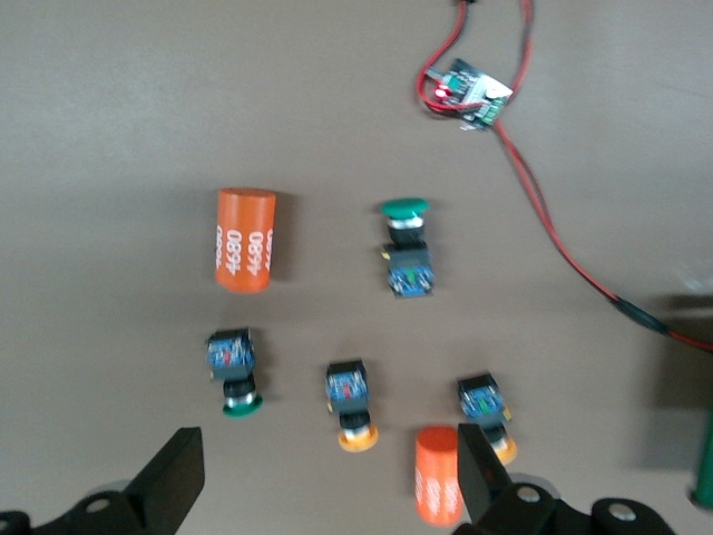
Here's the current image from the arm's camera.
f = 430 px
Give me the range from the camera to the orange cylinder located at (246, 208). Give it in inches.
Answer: 13.5 inches
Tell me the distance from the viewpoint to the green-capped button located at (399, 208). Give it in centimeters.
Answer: 34.5 centimeters
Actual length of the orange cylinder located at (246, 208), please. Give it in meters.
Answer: 0.085 meters
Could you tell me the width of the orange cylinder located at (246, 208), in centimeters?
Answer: 4.4 centimeters
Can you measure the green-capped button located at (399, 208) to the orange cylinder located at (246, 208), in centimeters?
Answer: 12.2 centimeters
